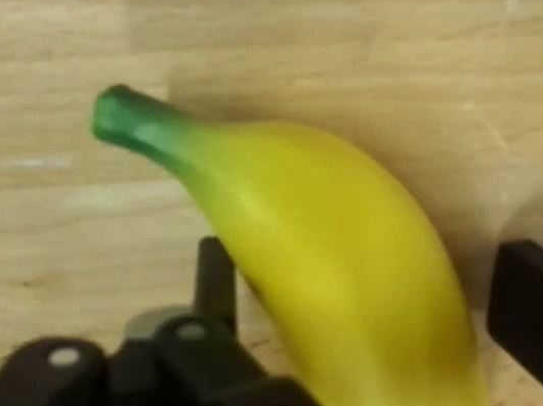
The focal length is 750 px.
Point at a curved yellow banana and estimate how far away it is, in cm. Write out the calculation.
Position in the image: (327, 233)
Endpoints: (259, 298), (398, 182)
Size in pixels = sqrt((398 - 259)^2 + (298 - 182)^2) = 181 px
Actual size ≈ 3.4 cm
Distance = focal length * actual size / size in pixels = 750 * 3.4 / 181 = 14.1 cm
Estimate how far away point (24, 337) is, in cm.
19.8
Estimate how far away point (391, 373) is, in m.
0.137
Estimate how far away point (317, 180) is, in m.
0.134
